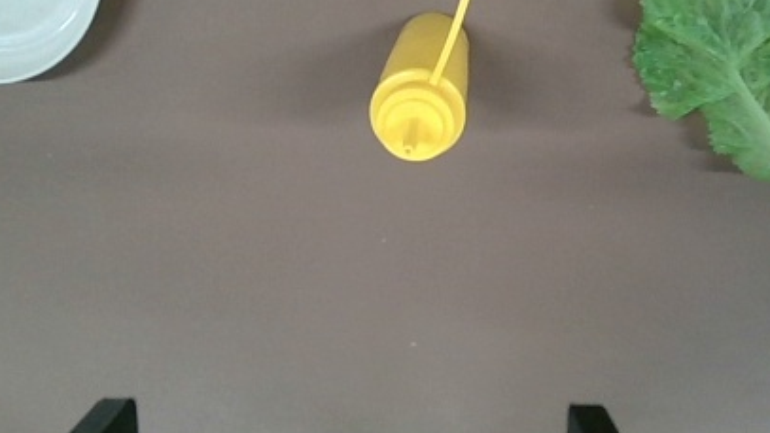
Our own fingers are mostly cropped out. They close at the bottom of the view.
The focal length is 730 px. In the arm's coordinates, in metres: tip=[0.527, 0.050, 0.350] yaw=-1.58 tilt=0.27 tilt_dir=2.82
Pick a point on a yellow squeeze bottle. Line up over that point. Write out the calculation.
Yellow squeeze bottle: at (417, 104)
Going straight down, the gripper lands at: (415, 128)
Offset right in the image ~ 0.001 m
Offset up in the image ~ 0.012 m
Image right, in the arm's axes = (cos(yaw), sin(yaw)) = (cos(-1.58), sin(-1.58)) = (-0.009, -1.000)
Image up, in the arm's axes = (-sin(yaw), cos(yaw)) = (1.000, -0.009)
Move = offset right * image right + offset up * image up = 0.001 * (-0.009, -1.000) + 0.012 * (1.000, -0.009) = (0.012, -0.001) m
Target = tip + move = (0.527, 0.050) + (0.012, -0.001) = (0.539, 0.049) m
Length of the move = sqrt(0.012**2 + (-0.001)**2) = 0.012 m
Lined up already (within 0.02 m)? 0.012 < 0.02, so yes
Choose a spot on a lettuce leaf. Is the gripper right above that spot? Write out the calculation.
Lettuce leaf: at (729, 4)
Going straight down, the gripper lands at: (415, 128)
Offset right in the image ~ 0.184 m
Offset up in the image ~ 0.038 m
Image right, in the arm's axes = (cos(yaw), sin(yaw)) = (cos(-1.58), sin(-1.58)) = (-0.009, -1.000)
Image up, in the arm's axes = (-sin(yaw), cos(yaw)) = (1.000, -0.009)
Move = offset right * image right + offset up * image up = 0.184 * (-0.009, -1.000) + 0.038 * (1.000, -0.009) = (0.036, -0.184) m
Target = tip + move = (0.527, 0.050) + (0.036, -0.184) = (0.563, -0.134) m
Length of the move = sqrt(0.036**2 + (-0.184)**2) = 0.187 m
Lined up (within 0.02 m)? 0.187 >= 0.02, so no
